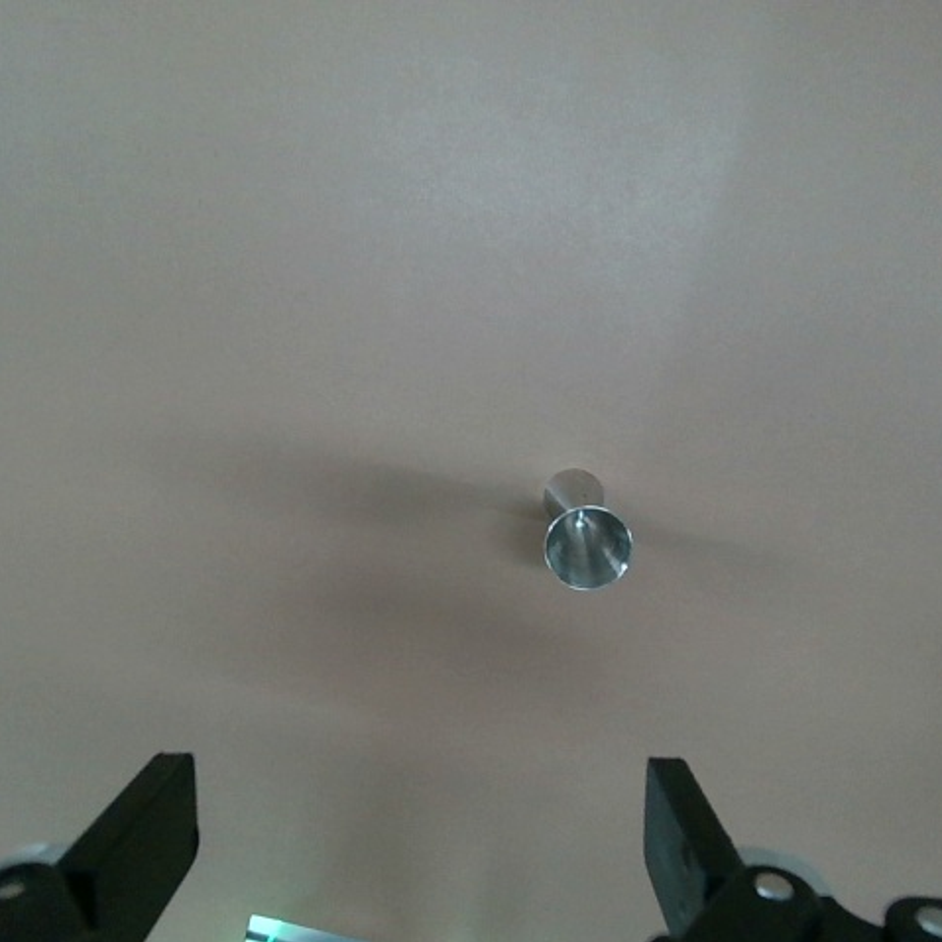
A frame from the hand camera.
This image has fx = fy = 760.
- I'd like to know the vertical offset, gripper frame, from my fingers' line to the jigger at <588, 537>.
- Up: 7 mm.
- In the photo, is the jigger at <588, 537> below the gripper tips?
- No.
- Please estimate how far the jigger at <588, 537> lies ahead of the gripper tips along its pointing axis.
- ~260 mm.
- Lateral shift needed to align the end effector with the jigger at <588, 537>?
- Right: 74 mm.
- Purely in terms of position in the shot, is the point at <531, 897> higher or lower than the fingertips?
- Lower.
